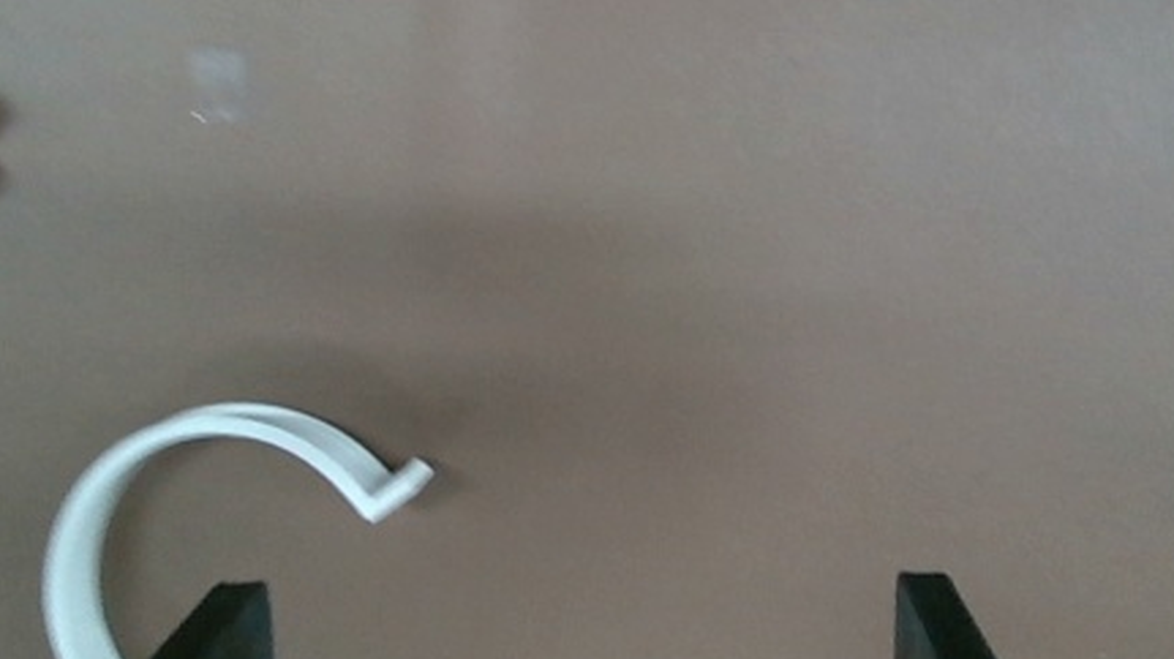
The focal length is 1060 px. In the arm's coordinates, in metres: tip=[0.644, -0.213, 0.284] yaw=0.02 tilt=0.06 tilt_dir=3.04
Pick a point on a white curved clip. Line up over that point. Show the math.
White curved clip: pixel (85, 537)
Where the gripper would land: (676, 289)
Error right in the picture: about -0.262 m
Error up in the picture: about -0.107 m
Picture right, in the arm's axes = (cos(yaw), sin(yaw)) = (cos(0.02), sin(0.02)) = (1.000, 0.020)
Picture up, in the arm's axes = (-sin(yaw), cos(yaw)) = (-0.020, 1.000)
Move = error right * picture right + error up * picture up = -0.262 * (1.000, 0.020) + (-0.107) * (-0.020, 1.000) = (-0.260, -0.112) m
Target = tip + move = (0.644, -0.213) + (-0.260, -0.112) = (0.384, -0.325) m
Distance to move = sqrt((-0.260)^2 + (-0.112)^2) = 0.283 m
Lined up before moving (within 0.02 m)? 0.283 >= 0.02, so no
